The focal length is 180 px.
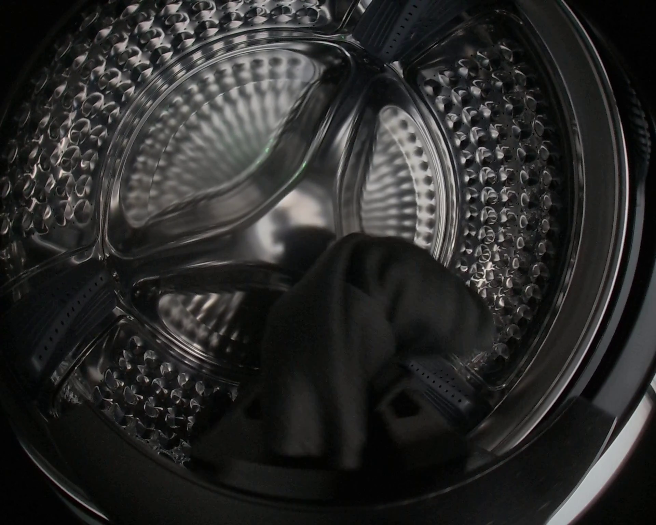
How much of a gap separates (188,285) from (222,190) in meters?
0.111

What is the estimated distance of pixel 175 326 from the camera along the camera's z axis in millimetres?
176

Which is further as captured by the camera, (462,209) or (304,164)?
(462,209)

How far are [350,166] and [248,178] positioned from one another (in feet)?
0.337

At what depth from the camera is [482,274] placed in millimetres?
198

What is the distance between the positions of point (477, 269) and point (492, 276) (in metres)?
0.026

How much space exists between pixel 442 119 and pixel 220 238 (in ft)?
1.014

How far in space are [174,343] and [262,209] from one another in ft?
0.696

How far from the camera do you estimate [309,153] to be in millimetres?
154

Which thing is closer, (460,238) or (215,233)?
(215,233)

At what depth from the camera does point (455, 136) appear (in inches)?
6.81

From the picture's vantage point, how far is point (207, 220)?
0.500 feet

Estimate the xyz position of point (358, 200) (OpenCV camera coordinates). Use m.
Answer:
(0.032, -0.066, 0.183)

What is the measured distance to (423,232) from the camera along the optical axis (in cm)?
25.1

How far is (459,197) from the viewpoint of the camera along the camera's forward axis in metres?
0.217

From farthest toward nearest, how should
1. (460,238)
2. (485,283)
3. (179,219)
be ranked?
1. (460,238)
2. (485,283)
3. (179,219)

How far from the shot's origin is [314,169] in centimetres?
16.1

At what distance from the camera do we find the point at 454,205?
0.735ft

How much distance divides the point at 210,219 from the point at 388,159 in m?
0.219

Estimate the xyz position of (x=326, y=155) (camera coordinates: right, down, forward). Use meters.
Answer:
(-0.002, -0.106, 0.160)

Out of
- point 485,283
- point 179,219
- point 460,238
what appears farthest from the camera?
point 460,238

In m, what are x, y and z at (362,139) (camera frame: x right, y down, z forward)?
(0.038, -0.135, 0.169)

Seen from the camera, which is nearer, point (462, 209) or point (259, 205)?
point (259, 205)
